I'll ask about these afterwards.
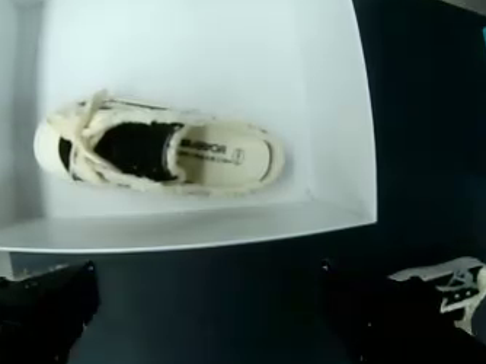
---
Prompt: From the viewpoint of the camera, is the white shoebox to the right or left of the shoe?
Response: Right

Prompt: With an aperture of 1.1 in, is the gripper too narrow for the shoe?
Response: Yes

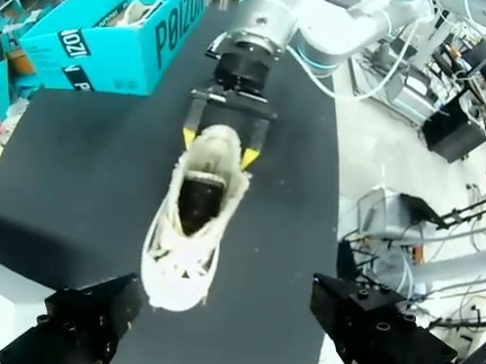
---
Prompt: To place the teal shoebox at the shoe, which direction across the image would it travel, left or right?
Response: Right

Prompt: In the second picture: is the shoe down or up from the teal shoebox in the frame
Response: Down

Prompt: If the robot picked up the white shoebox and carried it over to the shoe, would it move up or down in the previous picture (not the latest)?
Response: Down

